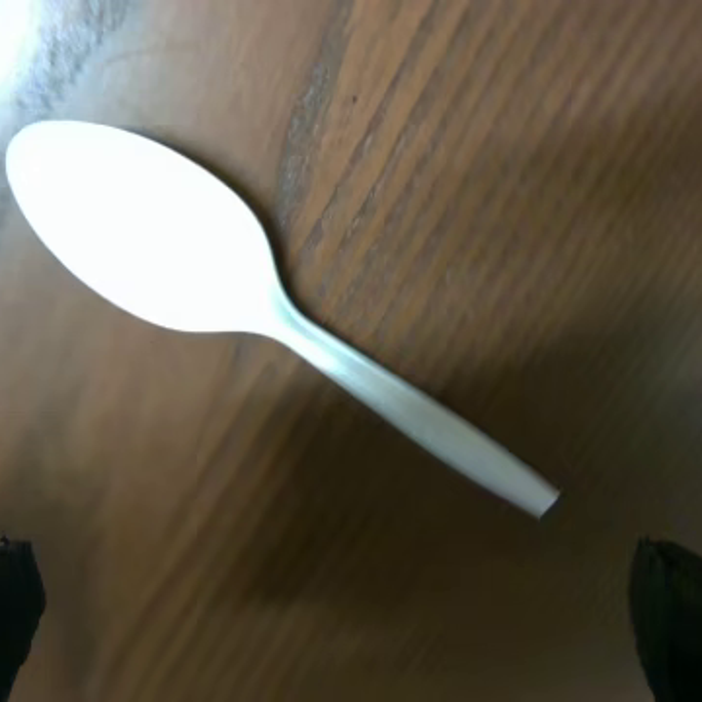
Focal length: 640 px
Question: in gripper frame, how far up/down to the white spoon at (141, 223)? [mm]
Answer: Up by 34 millimetres.

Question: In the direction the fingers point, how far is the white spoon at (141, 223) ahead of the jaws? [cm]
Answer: ~7.7 centimetres.

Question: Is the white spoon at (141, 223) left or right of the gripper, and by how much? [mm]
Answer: Left by 43 millimetres.

